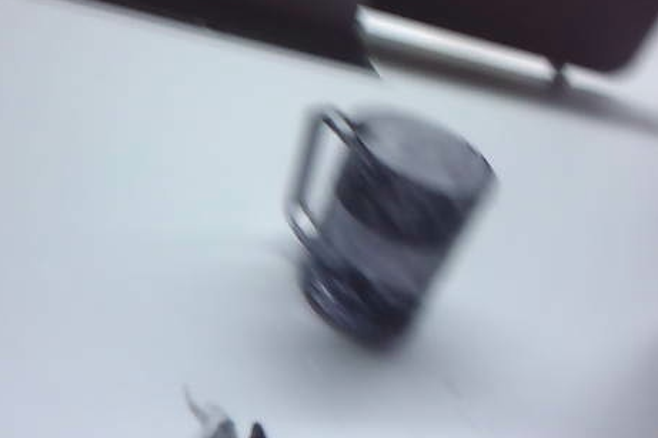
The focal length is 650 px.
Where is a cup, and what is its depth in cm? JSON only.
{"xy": [410, 187], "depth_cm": 29.3}
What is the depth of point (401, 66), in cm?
72.8
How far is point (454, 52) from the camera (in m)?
0.840
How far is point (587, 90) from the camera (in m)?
0.896
